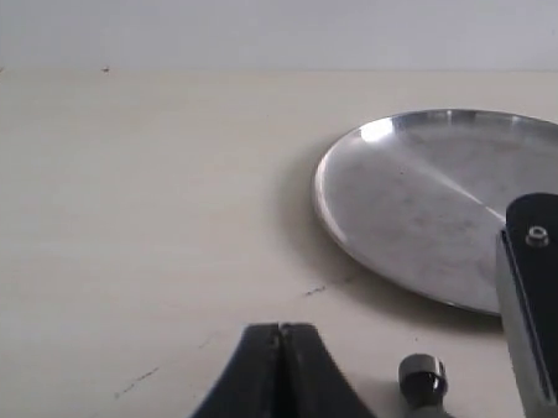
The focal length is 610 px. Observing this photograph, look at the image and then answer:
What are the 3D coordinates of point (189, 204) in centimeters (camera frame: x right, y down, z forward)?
(-6.8, -0.3, 46.7)

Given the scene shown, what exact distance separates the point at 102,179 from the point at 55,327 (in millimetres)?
164

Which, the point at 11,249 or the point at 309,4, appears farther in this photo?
the point at 309,4

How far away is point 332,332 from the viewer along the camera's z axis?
0.356 m

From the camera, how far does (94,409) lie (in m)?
0.315

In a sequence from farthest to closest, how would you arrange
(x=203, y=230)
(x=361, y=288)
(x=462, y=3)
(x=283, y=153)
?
(x=462, y=3) → (x=283, y=153) → (x=203, y=230) → (x=361, y=288)

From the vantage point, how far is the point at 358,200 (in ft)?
1.523

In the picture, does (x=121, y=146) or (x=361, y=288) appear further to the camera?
(x=121, y=146)

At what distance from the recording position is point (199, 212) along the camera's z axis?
45.7 cm

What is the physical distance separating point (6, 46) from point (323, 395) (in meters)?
0.701

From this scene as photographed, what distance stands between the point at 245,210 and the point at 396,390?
0.187 m

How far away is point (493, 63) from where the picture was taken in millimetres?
669

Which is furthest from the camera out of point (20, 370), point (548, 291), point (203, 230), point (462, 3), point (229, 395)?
point (462, 3)

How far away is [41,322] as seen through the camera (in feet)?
1.202

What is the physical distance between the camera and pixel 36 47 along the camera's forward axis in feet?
2.231

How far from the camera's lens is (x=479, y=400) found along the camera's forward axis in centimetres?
31.5

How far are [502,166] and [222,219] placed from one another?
235 millimetres

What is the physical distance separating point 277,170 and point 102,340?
0.212m

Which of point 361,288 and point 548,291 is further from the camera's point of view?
point 361,288

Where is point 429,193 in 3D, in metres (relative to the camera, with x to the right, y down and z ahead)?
(0.116, -0.012, 0.470)

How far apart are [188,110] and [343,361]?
0.344 metres

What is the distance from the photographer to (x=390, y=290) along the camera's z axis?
0.384 metres

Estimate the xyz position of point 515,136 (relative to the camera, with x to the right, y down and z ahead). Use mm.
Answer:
(208, -64, 541)
